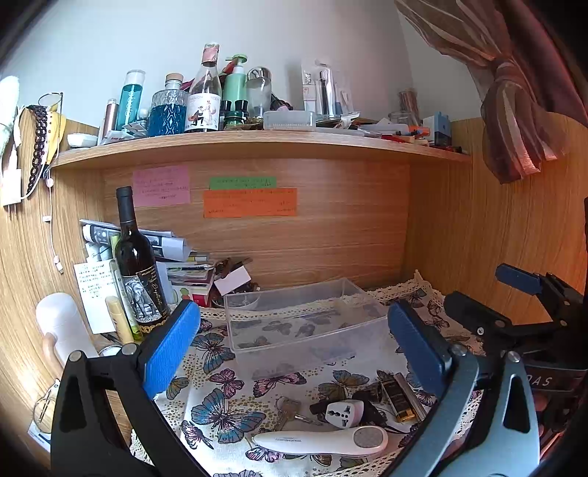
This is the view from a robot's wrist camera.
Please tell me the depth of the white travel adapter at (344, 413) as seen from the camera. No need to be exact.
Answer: 20 cm
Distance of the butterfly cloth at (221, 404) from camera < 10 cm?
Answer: no
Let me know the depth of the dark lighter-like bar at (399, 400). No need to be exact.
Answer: 22 cm
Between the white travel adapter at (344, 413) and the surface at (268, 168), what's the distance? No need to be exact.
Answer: 46 cm
